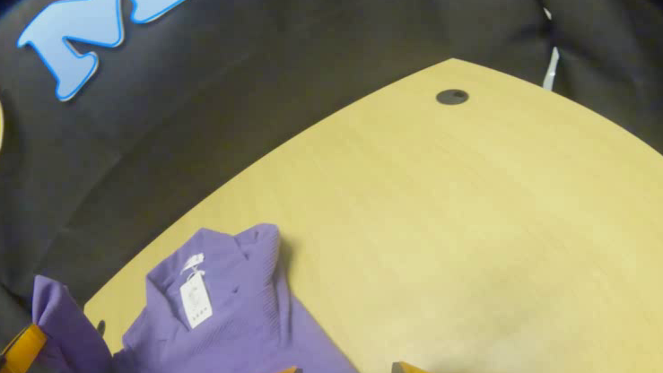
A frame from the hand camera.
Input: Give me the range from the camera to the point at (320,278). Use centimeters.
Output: around 31.1 centimeters
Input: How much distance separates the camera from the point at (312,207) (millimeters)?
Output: around 408 millimeters
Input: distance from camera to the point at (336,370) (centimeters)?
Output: around 20.7 centimeters
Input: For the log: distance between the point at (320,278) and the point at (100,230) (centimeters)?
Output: around 60.6 centimeters
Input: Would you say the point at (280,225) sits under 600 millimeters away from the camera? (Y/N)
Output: Y
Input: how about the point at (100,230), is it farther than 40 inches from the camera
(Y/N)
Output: N
